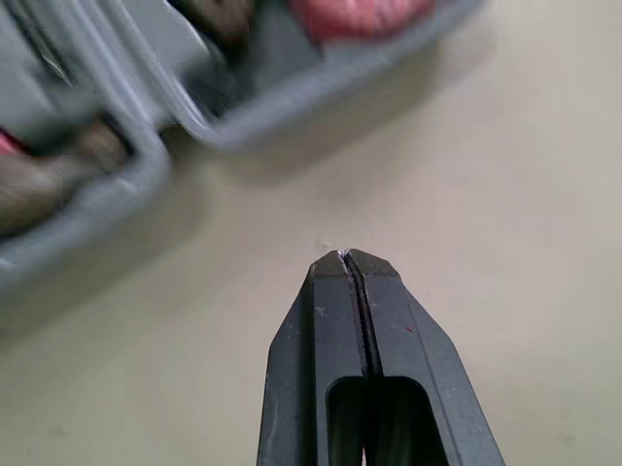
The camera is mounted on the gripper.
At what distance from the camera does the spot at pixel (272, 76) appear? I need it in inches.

5.0 in

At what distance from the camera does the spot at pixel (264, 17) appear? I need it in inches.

5.1 in

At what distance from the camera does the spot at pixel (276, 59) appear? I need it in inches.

4.9 in

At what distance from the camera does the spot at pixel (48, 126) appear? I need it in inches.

4.9 in

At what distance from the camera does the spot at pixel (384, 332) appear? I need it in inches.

2.5 in

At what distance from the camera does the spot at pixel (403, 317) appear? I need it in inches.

2.7 in

